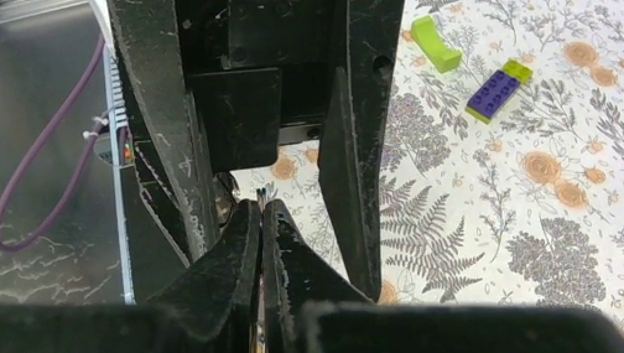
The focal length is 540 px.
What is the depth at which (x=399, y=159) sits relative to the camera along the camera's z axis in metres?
0.620

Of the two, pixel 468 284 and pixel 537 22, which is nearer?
pixel 468 284

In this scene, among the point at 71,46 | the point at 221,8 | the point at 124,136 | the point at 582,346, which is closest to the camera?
the point at 582,346

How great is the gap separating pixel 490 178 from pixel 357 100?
0.468 m

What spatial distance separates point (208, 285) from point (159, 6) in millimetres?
102

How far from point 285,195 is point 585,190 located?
322 mm

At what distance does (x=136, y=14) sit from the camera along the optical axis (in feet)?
0.506

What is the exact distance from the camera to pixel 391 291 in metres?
0.548

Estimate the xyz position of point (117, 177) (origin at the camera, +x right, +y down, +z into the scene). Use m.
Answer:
(-0.228, 0.001, 0.610)

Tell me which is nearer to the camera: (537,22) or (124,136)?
(124,136)

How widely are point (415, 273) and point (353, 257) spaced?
1.299ft

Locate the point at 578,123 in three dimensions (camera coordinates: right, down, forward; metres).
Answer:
(0.306, -0.063, 0.641)

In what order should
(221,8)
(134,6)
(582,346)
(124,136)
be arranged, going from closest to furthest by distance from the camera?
(582,346), (134,6), (221,8), (124,136)

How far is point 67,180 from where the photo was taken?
609mm

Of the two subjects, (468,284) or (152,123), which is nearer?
(152,123)

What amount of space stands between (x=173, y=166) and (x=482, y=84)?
0.574 metres

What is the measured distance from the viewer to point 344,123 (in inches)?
7.04

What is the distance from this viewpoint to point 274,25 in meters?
0.179

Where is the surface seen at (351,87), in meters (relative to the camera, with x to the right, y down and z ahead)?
(0.012, -0.029, 0.177)

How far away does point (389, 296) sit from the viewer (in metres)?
0.546

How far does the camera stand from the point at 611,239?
1.882 feet

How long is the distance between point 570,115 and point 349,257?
55.5 cm

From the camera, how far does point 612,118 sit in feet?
2.115
